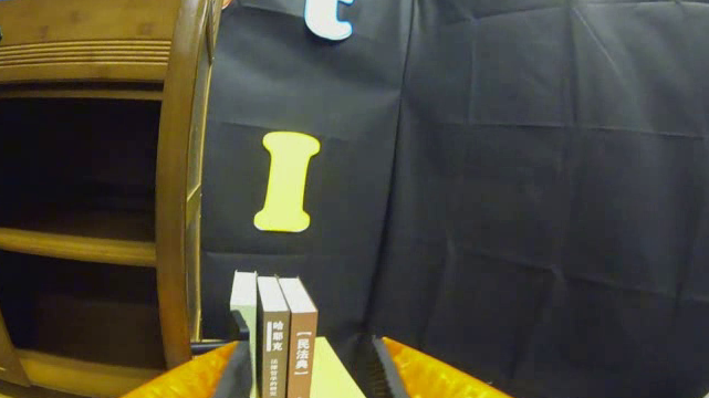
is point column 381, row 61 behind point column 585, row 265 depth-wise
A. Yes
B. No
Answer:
A
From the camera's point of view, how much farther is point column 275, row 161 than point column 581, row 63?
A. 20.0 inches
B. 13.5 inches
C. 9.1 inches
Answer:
B
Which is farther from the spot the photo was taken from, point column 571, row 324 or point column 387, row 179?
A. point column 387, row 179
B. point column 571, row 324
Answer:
A
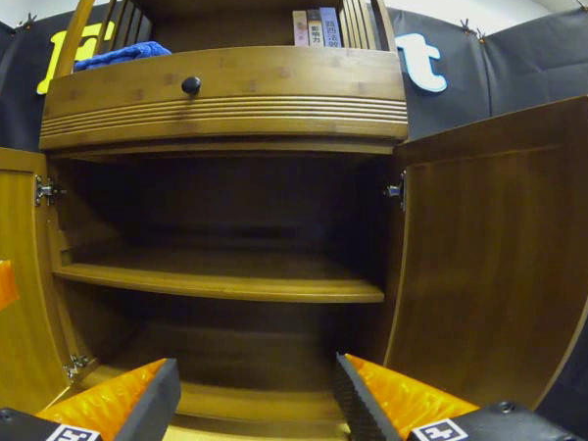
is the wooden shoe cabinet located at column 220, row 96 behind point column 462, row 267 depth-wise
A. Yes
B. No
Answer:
A
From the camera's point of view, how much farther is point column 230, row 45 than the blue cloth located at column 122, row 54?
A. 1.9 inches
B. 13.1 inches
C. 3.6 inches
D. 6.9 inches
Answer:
B
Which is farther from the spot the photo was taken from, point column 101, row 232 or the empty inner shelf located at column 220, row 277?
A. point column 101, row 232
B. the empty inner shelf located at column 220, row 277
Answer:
A
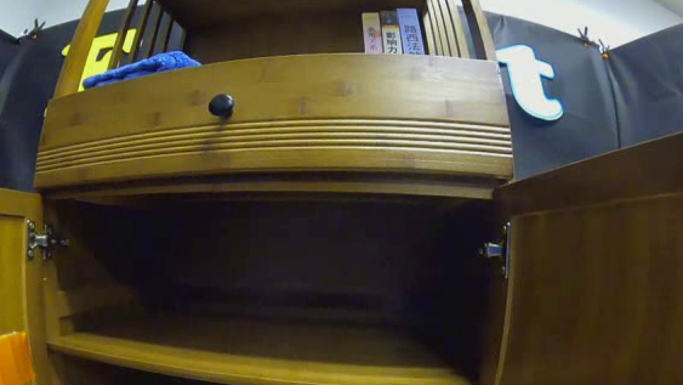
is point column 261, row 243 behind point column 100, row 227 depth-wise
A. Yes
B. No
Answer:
A
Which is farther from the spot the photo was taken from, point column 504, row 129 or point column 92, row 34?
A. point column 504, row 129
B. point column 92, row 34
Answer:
B
